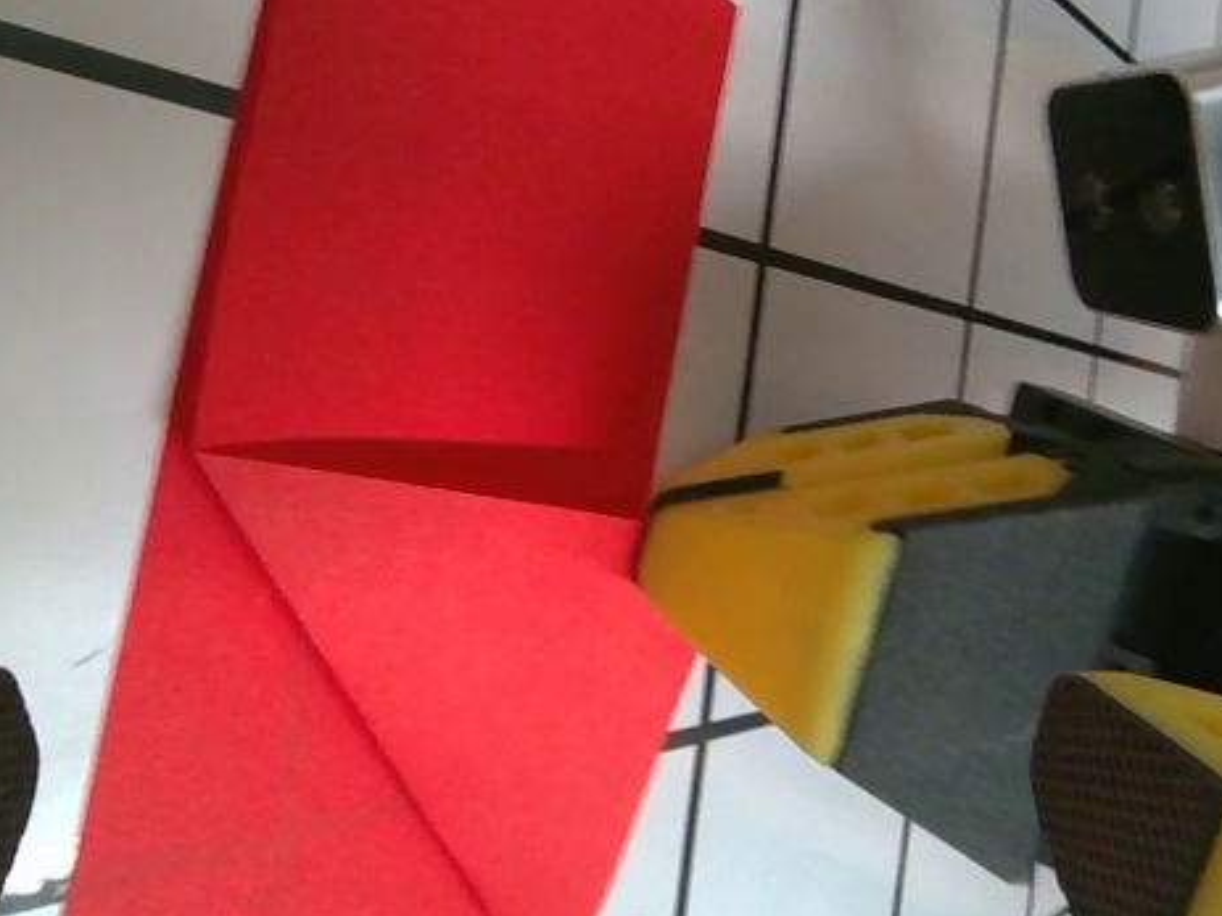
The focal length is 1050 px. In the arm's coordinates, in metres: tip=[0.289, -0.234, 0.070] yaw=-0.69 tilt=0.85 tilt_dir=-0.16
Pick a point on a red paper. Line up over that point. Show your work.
Red paper: at (397, 690)
Spot straight below the gripper: (204, 571)
Error right in the picture ≈ 0.031 m
Error up in the picture ≈ -0.025 m
Picture right, in the arm's axes = (cos(yaw), sin(yaw)) = (cos(-0.69), sin(-0.69)) = (0.771, -0.637)
Picture up, in the arm's axes = (-sin(yaw), cos(yaw)) = (0.637, 0.771)
Move = error right × picture right + error up × picture up = 0.031 × (0.771, -0.637) + (-0.025) × (0.637, 0.771) = (0.008, -0.039) m
Goal = tip + move = (0.289, -0.234) + (0.008, -0.039) = (0.297, -0.273) m
Distance to move = √(0.008² + (-0.039)²) = 0.040 m
Lined up before the move (within 0.02 m)? 0.040 ≥ 0.02, so no
